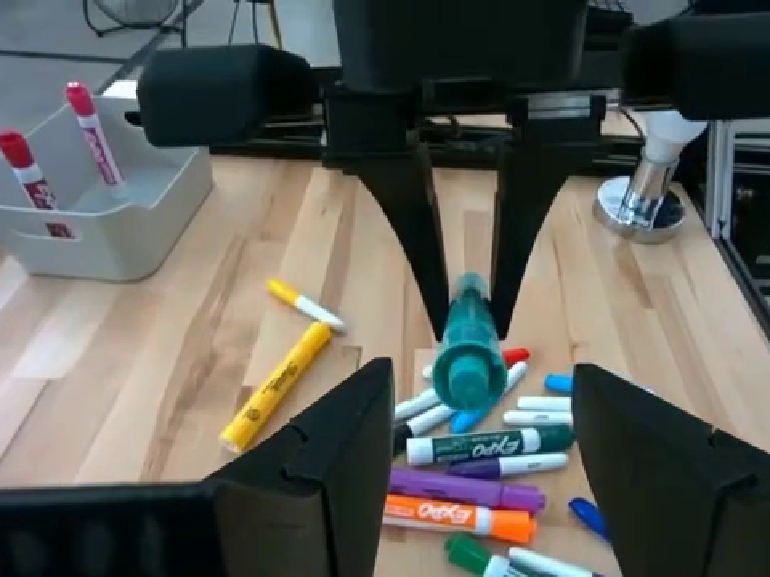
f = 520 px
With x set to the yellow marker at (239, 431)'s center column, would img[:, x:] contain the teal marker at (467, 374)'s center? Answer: yes
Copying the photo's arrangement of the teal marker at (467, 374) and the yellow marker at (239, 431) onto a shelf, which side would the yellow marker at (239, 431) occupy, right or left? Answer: left
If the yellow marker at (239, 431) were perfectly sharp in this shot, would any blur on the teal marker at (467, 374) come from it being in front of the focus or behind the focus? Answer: in front of the focus
